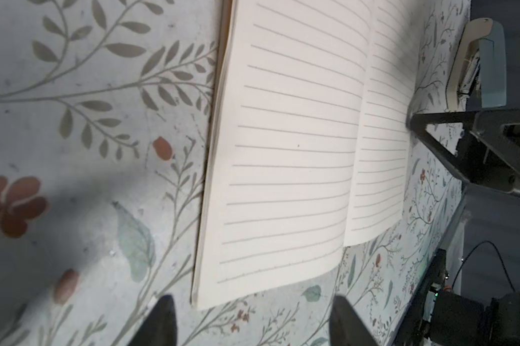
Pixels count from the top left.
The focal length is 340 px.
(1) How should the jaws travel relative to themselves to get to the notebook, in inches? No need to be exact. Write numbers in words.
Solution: right two inches / up two inches / forward five inches
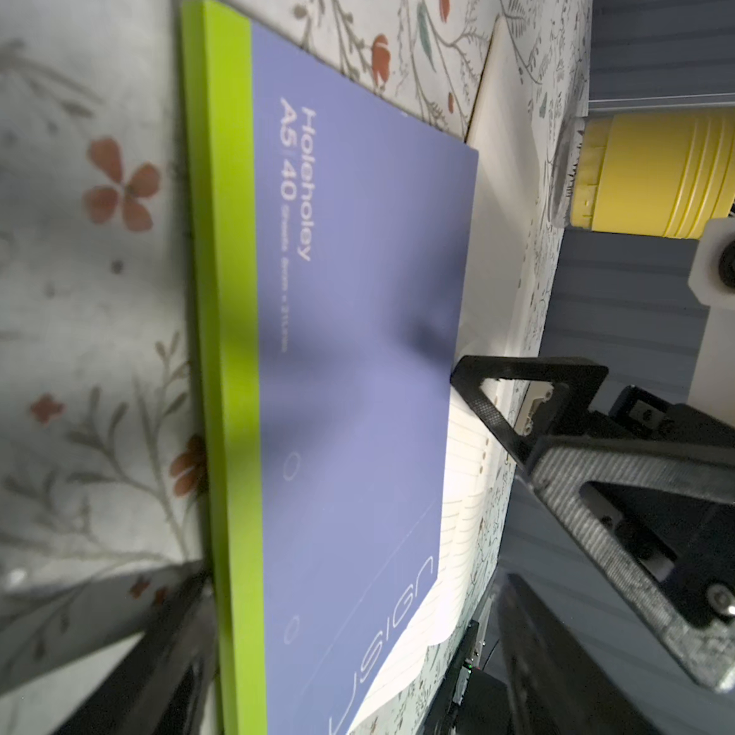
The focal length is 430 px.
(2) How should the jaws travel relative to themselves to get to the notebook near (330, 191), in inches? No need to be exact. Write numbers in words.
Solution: left zero inches / up three inches / forward two inches
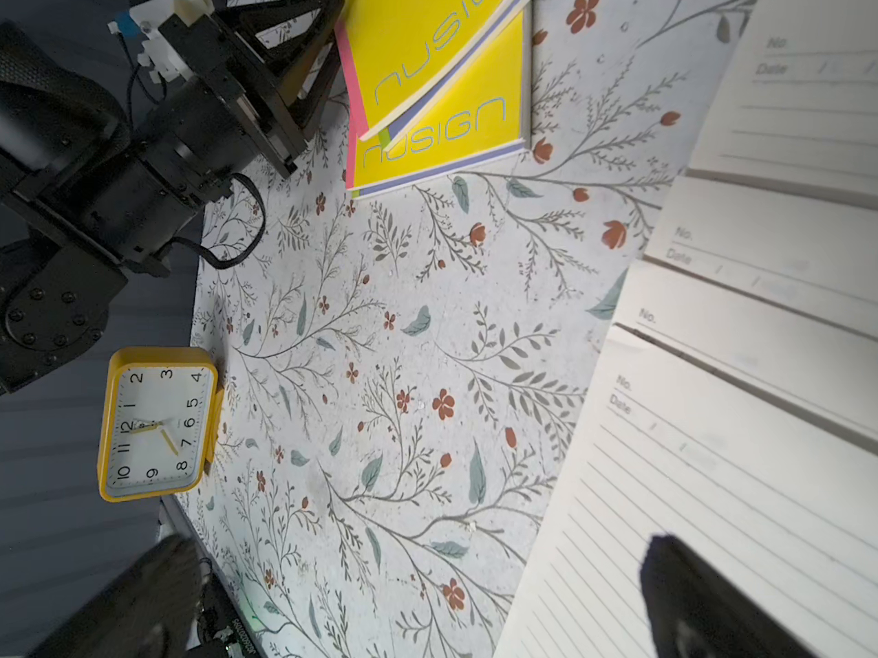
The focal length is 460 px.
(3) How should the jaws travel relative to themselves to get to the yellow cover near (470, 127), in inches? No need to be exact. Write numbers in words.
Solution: right one inch / up two inches / forward eight inches
